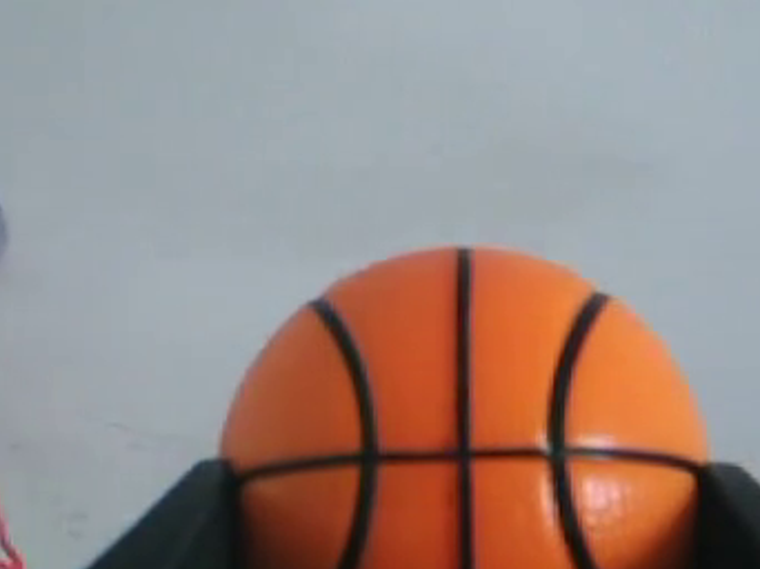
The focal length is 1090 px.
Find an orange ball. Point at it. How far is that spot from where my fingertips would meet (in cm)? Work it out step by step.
Where the fingertips would meet: at (467, 541), depth ≈ 12.0 cm
Orange ball: at (467, 445), depth ≈ 10.3 cm
Forward = object depth - fingertip depth = 10.3 - 12.0 = -1.7 cm
Right of the fingertips ≈ 0.0 cm
Down from the fingertips ≈ -1.4 cm
Straight-line distance = √(forward² + right² + down²) = √((-1.7)² + 0.0² + (-1.4)²) = 2.2 cm
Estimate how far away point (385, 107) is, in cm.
25.4
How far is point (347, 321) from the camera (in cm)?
11.4
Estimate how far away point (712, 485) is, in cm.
11.0
